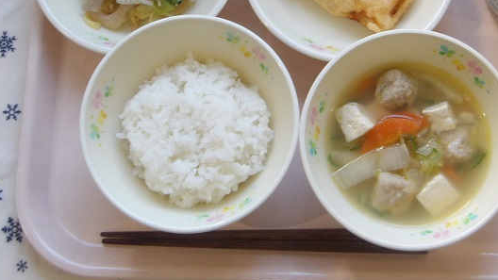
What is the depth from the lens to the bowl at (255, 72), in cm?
58.4
